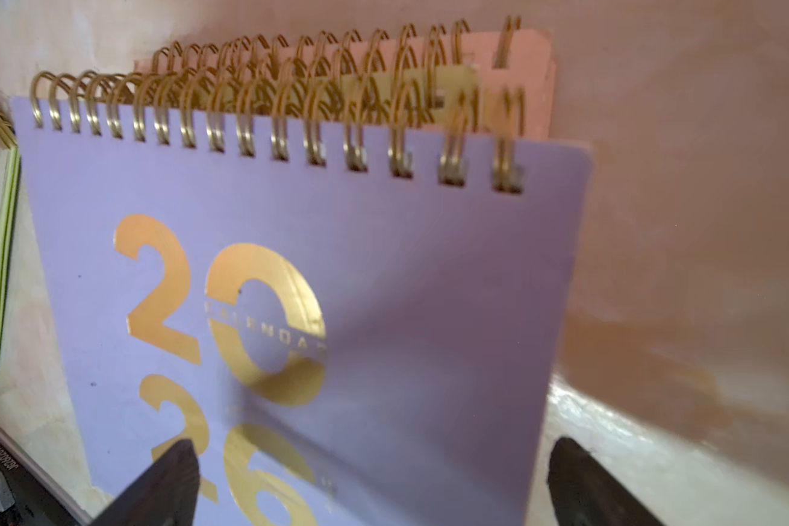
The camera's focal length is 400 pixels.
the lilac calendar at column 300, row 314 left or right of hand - Left.
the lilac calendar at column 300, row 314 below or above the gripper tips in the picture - Above.
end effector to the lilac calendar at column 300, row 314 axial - 1.1 cm.
